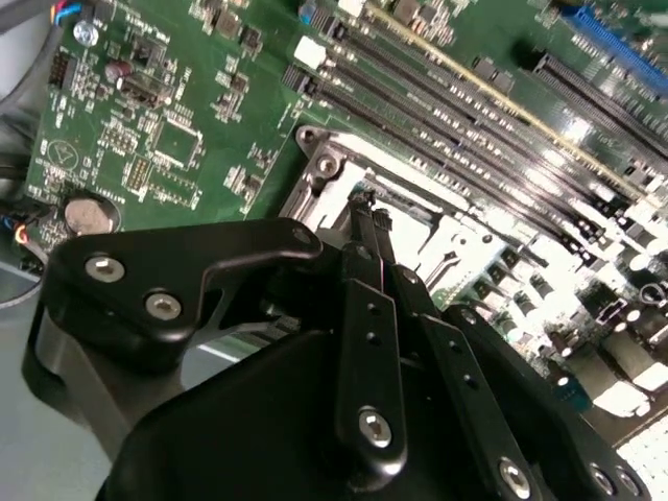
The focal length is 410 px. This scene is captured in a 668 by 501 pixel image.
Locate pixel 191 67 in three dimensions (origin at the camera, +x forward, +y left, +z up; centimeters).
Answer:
(15.5, 5.3, 6.8)

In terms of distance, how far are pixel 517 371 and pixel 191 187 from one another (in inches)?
5.63

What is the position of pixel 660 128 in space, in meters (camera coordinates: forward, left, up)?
(0.167, -0.134, 0.049)

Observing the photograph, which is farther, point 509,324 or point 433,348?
point 509,324

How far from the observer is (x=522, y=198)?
0.180 m

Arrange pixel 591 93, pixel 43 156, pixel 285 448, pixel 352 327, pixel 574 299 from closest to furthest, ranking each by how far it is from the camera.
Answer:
pixel 285 448, pixel 352 327, pixel 591 93, pixel 43 156, pixel 574 299

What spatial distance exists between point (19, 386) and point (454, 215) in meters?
0.187

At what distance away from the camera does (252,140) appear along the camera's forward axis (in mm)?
168

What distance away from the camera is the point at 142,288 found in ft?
0.237

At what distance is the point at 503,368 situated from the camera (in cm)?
10.1

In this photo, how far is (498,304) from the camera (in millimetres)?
201

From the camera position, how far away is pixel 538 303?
0.671 ft

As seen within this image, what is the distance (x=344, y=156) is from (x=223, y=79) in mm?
55

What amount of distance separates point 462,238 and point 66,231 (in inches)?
7.12

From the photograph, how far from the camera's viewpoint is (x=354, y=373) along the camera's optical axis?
72 mm

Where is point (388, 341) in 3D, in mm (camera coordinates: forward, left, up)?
(84, -11, -19)

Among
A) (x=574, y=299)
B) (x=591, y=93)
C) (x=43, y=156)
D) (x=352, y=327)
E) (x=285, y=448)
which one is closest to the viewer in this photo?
(x=285, y=448)

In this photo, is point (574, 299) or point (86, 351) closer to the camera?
point (86, 351)

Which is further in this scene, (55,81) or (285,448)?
(55,81)

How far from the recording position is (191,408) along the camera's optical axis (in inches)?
2.41

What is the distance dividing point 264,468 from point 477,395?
44 mm

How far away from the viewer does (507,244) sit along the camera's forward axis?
193 mm

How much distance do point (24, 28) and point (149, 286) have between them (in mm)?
155
